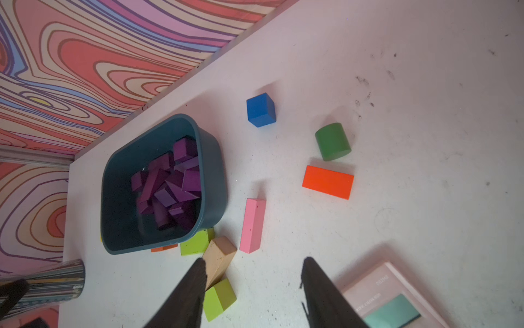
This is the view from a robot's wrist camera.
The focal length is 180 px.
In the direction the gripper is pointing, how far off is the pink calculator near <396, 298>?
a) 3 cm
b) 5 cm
a)
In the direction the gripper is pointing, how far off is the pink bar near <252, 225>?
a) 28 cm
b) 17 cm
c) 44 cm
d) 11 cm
d)
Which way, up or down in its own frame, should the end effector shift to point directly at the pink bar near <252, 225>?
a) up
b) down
b)
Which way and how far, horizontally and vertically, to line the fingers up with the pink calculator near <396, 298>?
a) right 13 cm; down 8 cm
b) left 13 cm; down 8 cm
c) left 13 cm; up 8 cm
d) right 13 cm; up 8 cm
a)
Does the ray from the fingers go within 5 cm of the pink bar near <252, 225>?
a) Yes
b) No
b)
